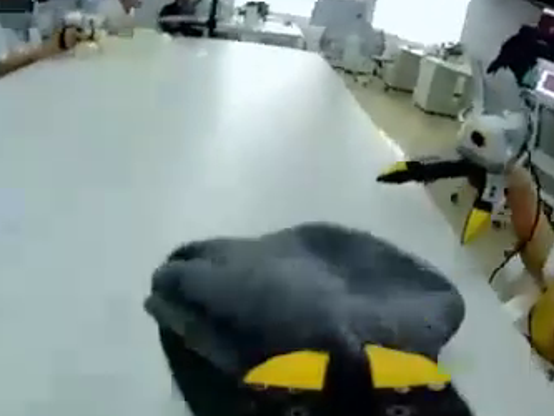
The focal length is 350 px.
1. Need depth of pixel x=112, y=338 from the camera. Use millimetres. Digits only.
249
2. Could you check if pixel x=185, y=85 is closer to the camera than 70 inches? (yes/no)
Yes
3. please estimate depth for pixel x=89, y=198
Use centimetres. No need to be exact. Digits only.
40
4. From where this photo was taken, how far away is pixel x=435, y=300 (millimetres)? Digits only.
226
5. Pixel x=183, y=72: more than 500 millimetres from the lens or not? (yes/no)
Yes
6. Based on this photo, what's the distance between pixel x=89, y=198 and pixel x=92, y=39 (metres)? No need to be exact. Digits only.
1.14
